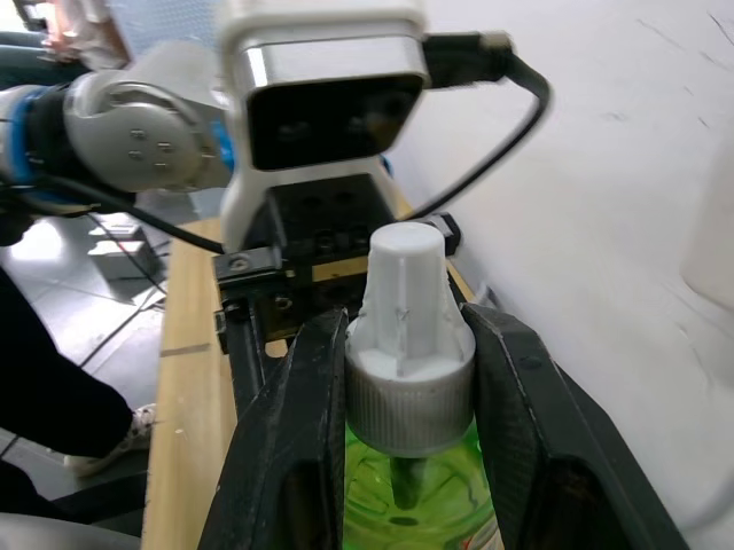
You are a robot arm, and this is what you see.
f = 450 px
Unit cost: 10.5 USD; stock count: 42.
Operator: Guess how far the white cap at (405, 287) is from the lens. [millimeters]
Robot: 79 mm.
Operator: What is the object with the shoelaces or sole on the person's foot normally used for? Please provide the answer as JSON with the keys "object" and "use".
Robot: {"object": "shoe", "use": "protecting and covering the foot while walking"}
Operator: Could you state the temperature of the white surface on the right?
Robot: The photo cannot show its temperature.
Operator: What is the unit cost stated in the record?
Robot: 10.5 USD
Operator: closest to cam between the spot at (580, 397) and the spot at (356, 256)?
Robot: The spot at (580, 397).
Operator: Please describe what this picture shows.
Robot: A robotic gripper holds a green bottle with a white cap above a white surface, with a robot arm and a person's leg visible in the background.
